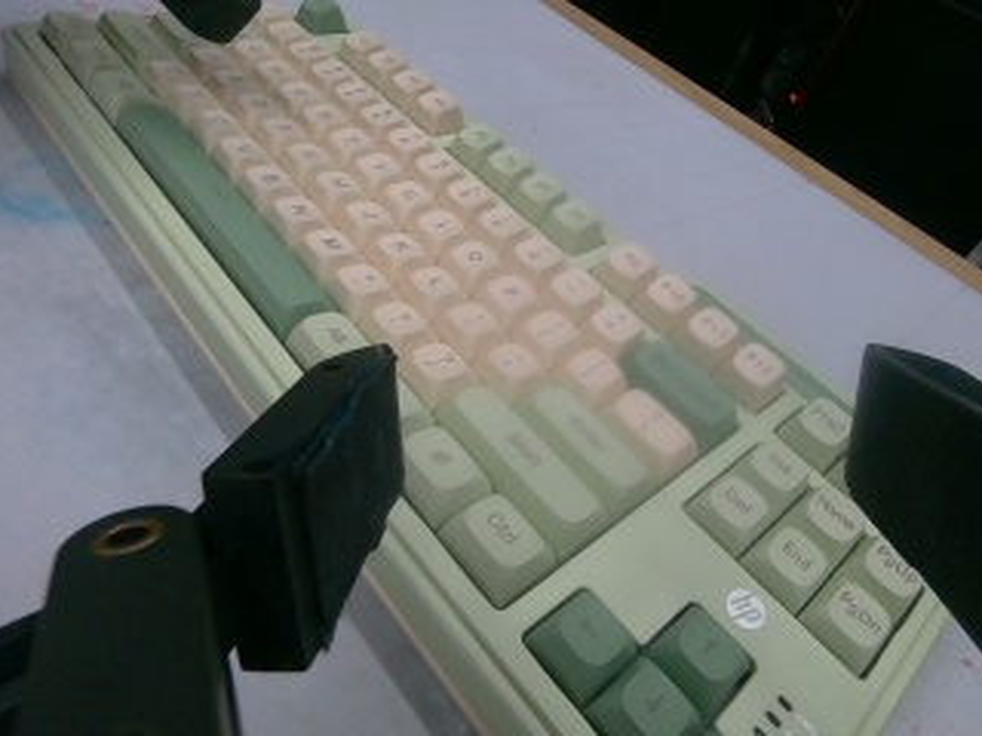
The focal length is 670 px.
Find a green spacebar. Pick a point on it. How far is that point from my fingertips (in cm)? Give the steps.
Where the fingertips would meet: pixel (625, 406), depth ~ 11.2 cm
Green spacebar: pixel (286, 299), depth ~ 18.2 cm
Ahead = object depth - fingertip depth = 18.2 - 11.2 = 7.0 cm
Right of the fingertips ~ -8.7 cm
Down from the fingertips ~ -2.5 cm
Straight-line distance = sqrt(ahead**2 + right**2 + down**2) = sqrt(7.0**2 + (-8.7)**2 + (-2.5)**2) = 11.4 cm
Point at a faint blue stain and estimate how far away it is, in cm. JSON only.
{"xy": [35, 200], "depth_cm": 22.0}
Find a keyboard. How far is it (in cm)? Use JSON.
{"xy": [639, 575], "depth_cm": 15.9}
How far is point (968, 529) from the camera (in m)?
0.077
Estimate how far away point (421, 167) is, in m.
0.243
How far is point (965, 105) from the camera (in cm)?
150.2
